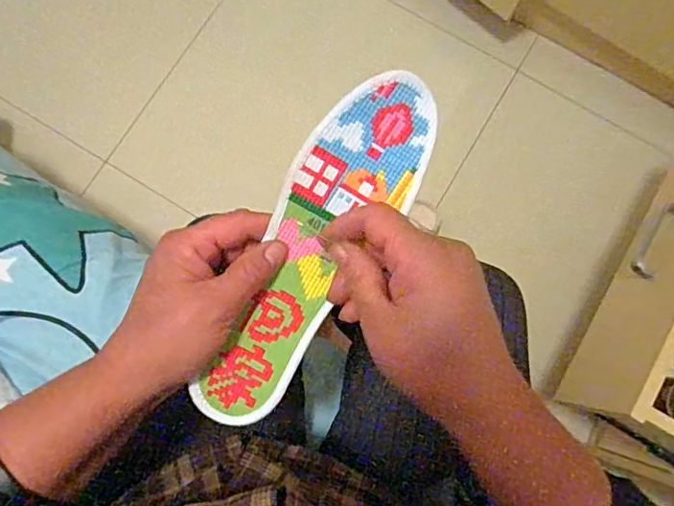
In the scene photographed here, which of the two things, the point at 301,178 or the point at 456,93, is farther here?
the point at 456,93

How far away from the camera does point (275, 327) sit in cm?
31.4

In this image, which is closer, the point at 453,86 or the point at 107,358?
the point at 107,358

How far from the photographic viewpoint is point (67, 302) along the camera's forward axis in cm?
51.5

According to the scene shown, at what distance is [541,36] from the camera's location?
110.5 centimetres

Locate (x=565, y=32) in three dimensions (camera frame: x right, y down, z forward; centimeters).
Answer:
(45.2, -44.0, 109.5)

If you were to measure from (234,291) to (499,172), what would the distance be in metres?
0.887

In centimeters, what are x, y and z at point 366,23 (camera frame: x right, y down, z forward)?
(6.6, -51.5, 121.8)

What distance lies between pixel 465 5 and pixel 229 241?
1067 millimetres

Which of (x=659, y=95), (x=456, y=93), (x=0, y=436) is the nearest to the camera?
(x=0, y=436)

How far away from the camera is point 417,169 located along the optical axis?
0.302 meters

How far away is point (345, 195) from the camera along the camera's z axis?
0.302 meters

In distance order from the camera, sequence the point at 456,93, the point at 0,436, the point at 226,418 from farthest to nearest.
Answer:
1. the point at 456,93
2. the point at 226,418
3. the point at 0,436

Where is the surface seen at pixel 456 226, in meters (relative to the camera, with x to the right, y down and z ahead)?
(0.225, -0.050, 1.035)

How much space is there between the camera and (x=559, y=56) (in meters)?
1.100

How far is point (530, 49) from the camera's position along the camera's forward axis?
43.57 inches

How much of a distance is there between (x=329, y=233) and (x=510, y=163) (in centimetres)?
87.5

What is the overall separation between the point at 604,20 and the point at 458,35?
0.903 feet

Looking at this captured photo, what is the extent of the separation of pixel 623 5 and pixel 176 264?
107.8cm

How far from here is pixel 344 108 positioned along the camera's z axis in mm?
284

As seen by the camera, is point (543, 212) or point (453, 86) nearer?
point (543, 212)

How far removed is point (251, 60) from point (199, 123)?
0.687 ft

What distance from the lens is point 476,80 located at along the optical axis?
114.5 cm
